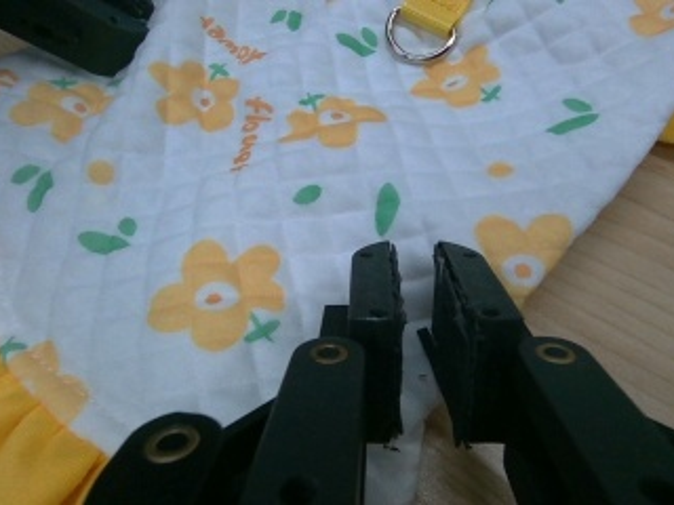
Q1. What distance is point (411, 360) from the camera at?
A1. About 0.087 m from the camera.

Q2. Point (236, 362) vs point (76, 68): is the first one farther from the camera? Write 1 for yes and 0 for no.
A2. 0

Q3. What depth does the camera see point (114, 417) at?
A3. The camera is 0.087 m from point (114, 417).

Q4. How far away does point (656, 106) sit from the point where this was shot?
A4. Depth: 0.107 m.

Q5. Based on this photo, what's the distance between point (20, 339) and point (656, 106)?
A5. I'd say 0.153 m.

Q6. What's the z-distance of point (20, 339) from the camera?
A6. About 0.098 m.

Q7. What's the distance between point (76, 68) and point (114, 417)?
A7. The distance is about 0.128 m.

